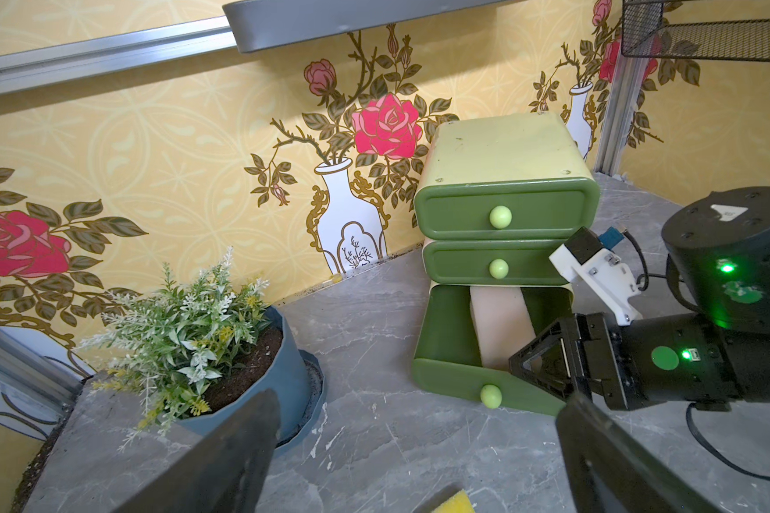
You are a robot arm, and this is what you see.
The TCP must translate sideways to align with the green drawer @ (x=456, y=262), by 5.2 cm to the right.
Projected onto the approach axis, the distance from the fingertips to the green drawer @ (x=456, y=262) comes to 24.7 cm.
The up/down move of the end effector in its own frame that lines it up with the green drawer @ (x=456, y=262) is 9.4 cm down.
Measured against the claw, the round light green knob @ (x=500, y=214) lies right.
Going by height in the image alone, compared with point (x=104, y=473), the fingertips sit higher.
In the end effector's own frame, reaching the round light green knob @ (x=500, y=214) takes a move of 8.9 cm to the right, 2.5 cm down and 22.1 cm forward.
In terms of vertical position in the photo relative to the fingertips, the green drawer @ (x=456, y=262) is further up.
